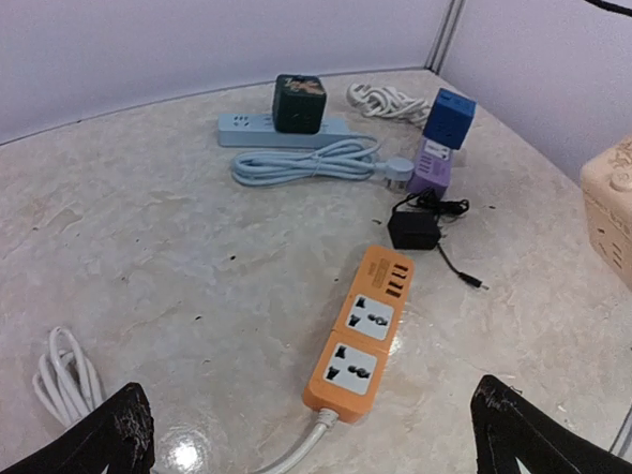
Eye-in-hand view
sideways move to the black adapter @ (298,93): Left by 0.3 in.
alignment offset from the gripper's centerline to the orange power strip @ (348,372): Right by 1.2 in / down by 5.1 in.
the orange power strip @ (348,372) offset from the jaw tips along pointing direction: 4.8 in.
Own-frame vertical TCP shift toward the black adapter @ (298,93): Up.
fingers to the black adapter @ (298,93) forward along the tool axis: 15.3 in.
